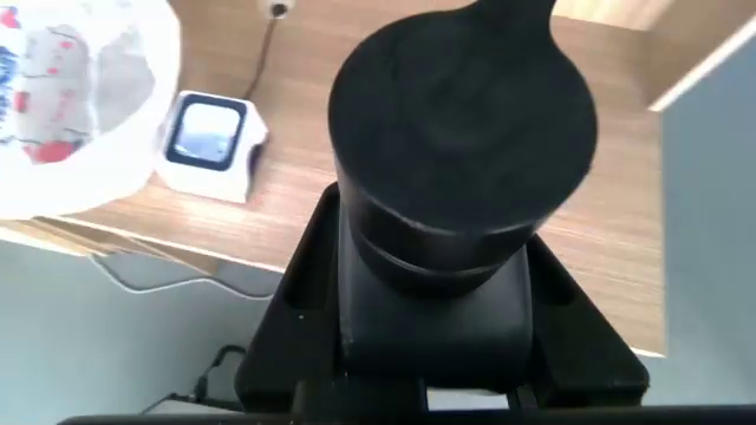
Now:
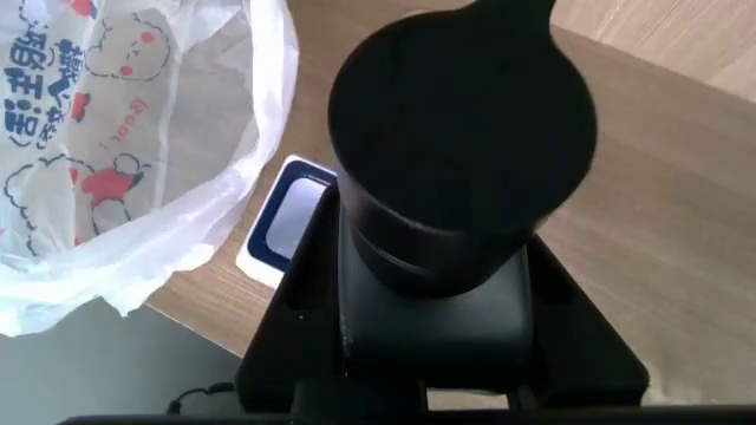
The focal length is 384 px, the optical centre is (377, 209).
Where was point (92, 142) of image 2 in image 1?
[37, 125]
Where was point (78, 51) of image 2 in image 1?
[12, 54]
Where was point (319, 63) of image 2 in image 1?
[202, 41]
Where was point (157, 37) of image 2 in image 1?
[74, 43]
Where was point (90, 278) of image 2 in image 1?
[50, 171]
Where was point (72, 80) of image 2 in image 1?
[11, 76]
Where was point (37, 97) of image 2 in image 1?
out of view
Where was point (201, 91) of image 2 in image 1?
[116, 75]
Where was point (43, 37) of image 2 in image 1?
out of view
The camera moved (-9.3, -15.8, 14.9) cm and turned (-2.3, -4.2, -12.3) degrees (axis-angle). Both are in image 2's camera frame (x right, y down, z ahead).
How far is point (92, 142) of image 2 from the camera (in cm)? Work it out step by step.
Match in image 1: (37, 125)
Lens distortion: small
Corrected for the turn = (37, 125) rotated by (2.3, 4.2, 12.3) degrees = (106, 49)
Parallax in y = 49 - 142 = -93 px
Pixels from centre = 49 - 209 = -160 px
Depth = (focal length * move down - pixels from centre * move ahead) / parallax = (384 * (-15.8) - (-160) * 14.9) / (-93) = (-6067.2 - (-2384)) / (-93) = -3683.2 / (-93) = 39.6 cm
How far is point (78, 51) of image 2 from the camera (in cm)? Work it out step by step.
Match in image 1: (12, 54)
Lens distortion: small
Corrected for the turn = (12, 54) rotated by (2.3, 4.2, 12.3) degrees = (96, -23)
Parallax in y = -23 - 51 = -74 px
Pixels from centre = -23 - 209 = -232 px
Depth = (focal length * move down - pixels from centre * move ahead) / parallax = (384 * (-15.8) - (-232) * 14.9) / (-74) = (-6067.2 - (-3456.8)) / (-74) = -2610.4 / (-74) = 35.3 cm
